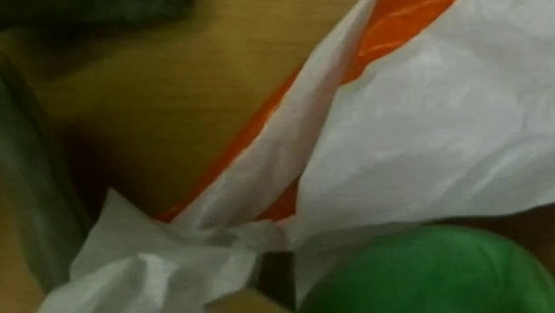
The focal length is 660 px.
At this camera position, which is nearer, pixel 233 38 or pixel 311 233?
pixel 311 233

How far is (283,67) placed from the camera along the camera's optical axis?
0.803ft

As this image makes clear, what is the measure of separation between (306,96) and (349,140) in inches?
1.01

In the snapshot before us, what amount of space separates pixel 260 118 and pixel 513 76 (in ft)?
0.260

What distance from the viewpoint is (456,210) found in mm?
176

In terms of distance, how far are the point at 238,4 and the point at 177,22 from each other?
0.076 ft

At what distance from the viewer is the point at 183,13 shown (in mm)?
246

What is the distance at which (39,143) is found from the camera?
20.6cm

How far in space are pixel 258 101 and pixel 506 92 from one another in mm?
101

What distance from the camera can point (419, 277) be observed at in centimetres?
14.8

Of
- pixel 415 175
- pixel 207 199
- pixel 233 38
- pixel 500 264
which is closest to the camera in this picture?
pixel 500 264

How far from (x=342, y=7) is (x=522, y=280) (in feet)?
0.426

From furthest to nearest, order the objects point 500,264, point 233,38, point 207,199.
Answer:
1. point 233,38
2. point 207,199
3. point 500,264

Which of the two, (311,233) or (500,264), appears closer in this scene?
(500,264)

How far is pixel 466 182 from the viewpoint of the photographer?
0.573 ft

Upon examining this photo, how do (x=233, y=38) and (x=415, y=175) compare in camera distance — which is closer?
(x=415, y=175)

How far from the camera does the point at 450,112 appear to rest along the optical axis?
17.5cm

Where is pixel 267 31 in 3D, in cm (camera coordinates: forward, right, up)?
(24.4, -0.3, 4.5)

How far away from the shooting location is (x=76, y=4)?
0.742 feet

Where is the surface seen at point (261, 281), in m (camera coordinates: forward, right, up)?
(0.134, -0.003, -0.026)

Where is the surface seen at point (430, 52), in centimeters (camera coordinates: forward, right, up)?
(17.7, 4.2, 2.8)

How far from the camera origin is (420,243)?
157 millimetres

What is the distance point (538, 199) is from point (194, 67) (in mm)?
133
